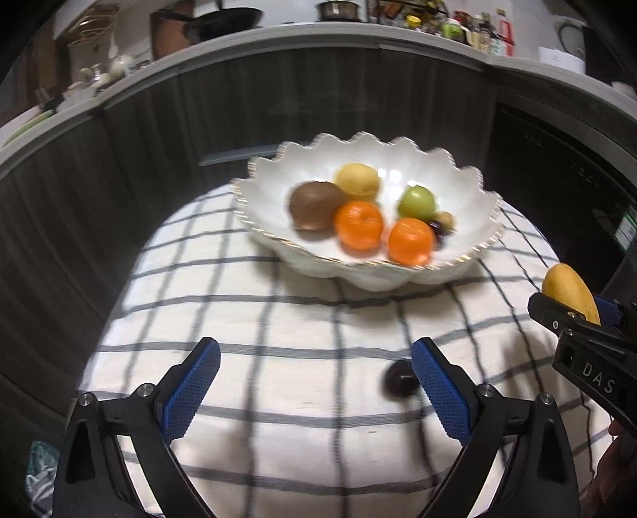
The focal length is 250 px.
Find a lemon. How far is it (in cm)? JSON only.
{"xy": [359, 180], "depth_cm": 25.4}
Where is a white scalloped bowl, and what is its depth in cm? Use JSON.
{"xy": [401, 164], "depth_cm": 32.3}
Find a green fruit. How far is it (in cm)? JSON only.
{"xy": [417, 204], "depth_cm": 23.0}
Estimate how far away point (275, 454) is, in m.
0.121
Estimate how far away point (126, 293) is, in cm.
22.3
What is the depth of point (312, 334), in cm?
18.7
